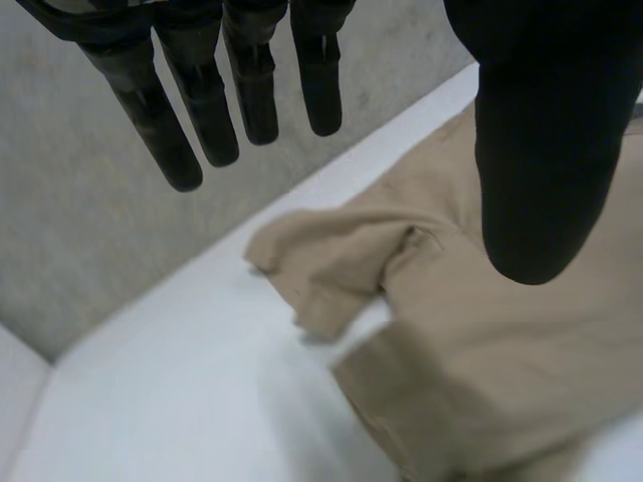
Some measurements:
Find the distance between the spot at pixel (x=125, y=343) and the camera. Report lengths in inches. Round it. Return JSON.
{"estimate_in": 23}
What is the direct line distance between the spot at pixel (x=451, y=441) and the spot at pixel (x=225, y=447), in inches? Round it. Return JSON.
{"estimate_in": 7}
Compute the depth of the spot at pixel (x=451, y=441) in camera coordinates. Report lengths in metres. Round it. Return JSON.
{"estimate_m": 0.24}
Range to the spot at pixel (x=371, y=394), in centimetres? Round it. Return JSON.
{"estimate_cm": 29}
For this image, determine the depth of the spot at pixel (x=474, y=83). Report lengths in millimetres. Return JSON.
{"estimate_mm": 769}
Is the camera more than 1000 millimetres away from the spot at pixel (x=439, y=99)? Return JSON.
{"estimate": false}
